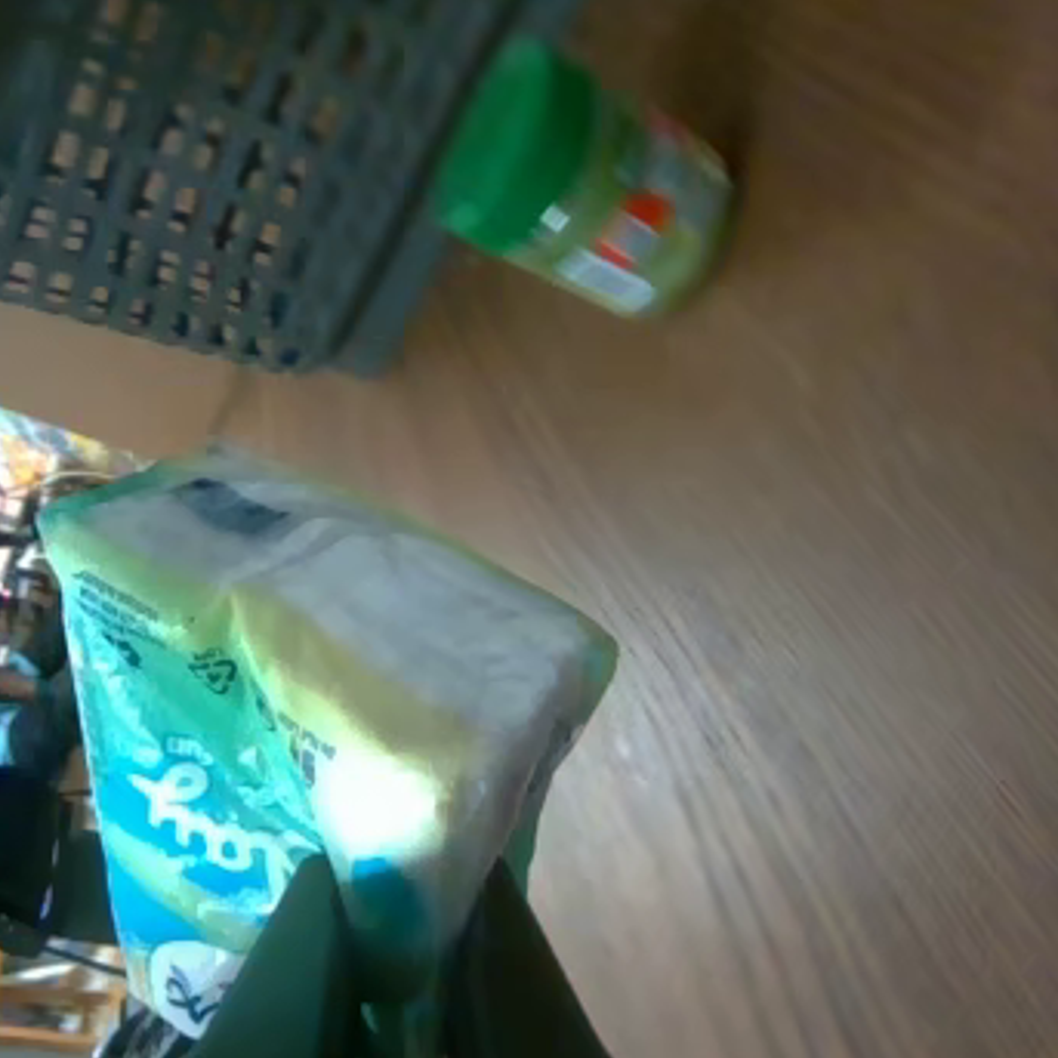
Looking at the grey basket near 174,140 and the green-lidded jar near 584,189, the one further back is the grey basket.
